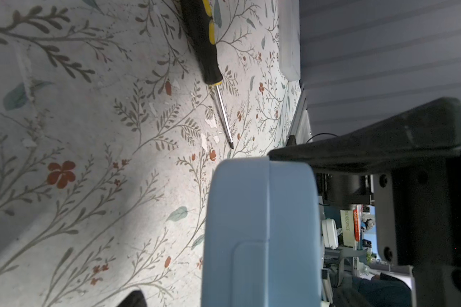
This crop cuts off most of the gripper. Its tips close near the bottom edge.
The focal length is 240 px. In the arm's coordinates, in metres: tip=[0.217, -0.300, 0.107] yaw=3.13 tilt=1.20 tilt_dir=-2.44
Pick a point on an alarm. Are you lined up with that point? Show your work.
Alarm: pixel (260, 267)
Where the gripper would land if lowered vertically: (94, 276)
Error right in the image ≈ -0.021 m (as if seen from straight overhead; perspective puts the point's pixel right of the landing spot)
Error up in the image ≈ 0.018 m
Image right, in the arm's axes = (cos(yaw), sin(yaw)) = (cos(3.13), sin(3.13)) = (-1.000, 0.012)
Image up, in the arm's axes = (-sin(yaw), cos(yaw)) = (-0.012, -1.000)
Move = error right * image right + error up * image up = -0.021 * (-1.000, 0.012) + 0.018 * (-0.012, -1.000) = (0.021, -0.018) m
Target = tip + move = (0.217, -0.300) + (0.021, -0.018) = (0.238, -0.318) m
Distance to move = sqrt(0.021^2 + (-0.018)^2) = 0.028 m
Lined up (within 0.02 m)? 0.028 >= 0.02, so no
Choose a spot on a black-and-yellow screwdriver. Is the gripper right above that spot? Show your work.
Black-and-yellow screwdriver: pixel (201, 32)
Where the gripper would land if lowered vertically: (94, 276)
Error right in the image ≈ 0.059 m
Error up in the image ≈ 0.178 m
Image right, in the arm's axes = (cos(yaw), sin(yaw)) = (cos(3.13), sin(3.13)) = (-1.000, 0.012)
Image up, in the arm's axes = (-sin(yaw), cos(yaw)) = (-0.012, -1.000)
Move = error right * image right + error up * image up = 0.059 * (-1.000, 0.012) + 0.178 * (-0.012, -1.000) = (-0.061, -0.177) m
Target = tip + move = (0.217, -0.300) + (-0.061, -0.177) = (0.156, -0.477) m
Distance to move = sqrt((-0.061)^2 + (-0.177)^2) = 0.187 m
Lined up (within 0.02 m)? 0.187 >= 0.02, so no
